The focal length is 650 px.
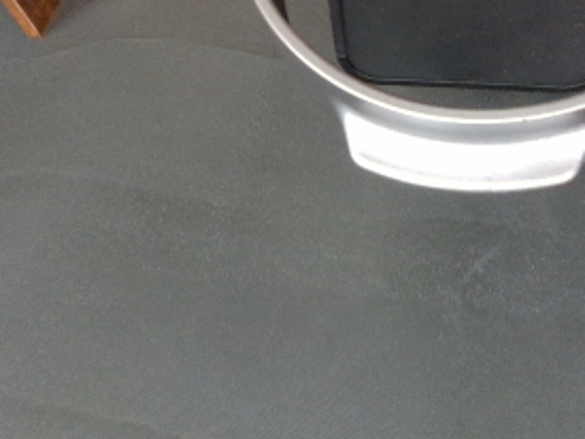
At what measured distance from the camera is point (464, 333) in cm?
33.6

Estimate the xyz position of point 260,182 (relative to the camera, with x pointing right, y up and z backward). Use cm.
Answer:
(-2.0, 2.4, -41.5)

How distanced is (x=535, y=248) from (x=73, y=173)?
0.294 meters

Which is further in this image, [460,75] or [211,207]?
[211,207]

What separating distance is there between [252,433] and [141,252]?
13.1 cm

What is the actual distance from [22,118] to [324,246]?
0.827 ft

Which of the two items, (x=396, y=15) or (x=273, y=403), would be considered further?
(x=273, y=403)

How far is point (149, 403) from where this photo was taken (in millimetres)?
350

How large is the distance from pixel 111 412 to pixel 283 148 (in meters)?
0.190

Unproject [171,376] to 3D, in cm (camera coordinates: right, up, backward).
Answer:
(-6.6, -8.5, -35.7)

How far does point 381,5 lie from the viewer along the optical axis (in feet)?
0.888

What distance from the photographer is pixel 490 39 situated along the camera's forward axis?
0.273 metres

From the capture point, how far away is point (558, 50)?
10.63 inches

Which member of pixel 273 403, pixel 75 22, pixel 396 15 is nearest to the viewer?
pixel 396 15

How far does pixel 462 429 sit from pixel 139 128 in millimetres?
283

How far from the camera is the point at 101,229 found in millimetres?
411

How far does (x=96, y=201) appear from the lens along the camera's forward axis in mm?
423

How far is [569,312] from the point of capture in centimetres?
33.5

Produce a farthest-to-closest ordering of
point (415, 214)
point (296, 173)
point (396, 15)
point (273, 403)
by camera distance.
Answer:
point (296, 173) > point (415, 214) > point (273, 403) > point (396, 15)

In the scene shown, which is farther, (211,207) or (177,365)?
(211,207)

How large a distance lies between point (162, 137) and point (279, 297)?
0.482ft

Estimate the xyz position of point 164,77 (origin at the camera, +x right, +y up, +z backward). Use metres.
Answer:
(-0.091, 0.101, -0.472)

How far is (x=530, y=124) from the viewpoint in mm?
136
